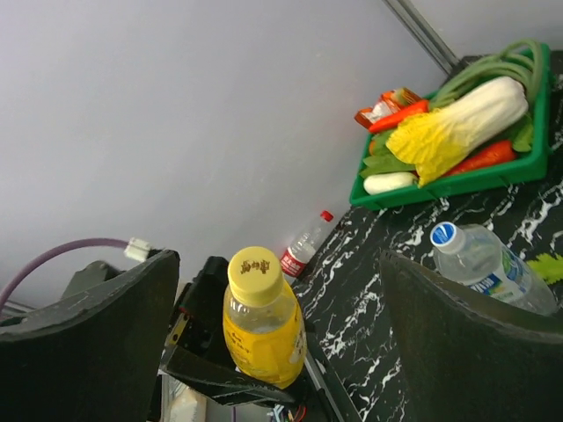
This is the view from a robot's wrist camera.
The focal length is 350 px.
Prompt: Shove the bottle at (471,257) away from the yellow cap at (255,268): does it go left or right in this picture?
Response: right

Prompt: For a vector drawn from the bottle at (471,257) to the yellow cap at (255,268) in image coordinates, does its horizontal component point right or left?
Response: left

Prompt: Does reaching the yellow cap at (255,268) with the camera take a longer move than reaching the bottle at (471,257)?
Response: no

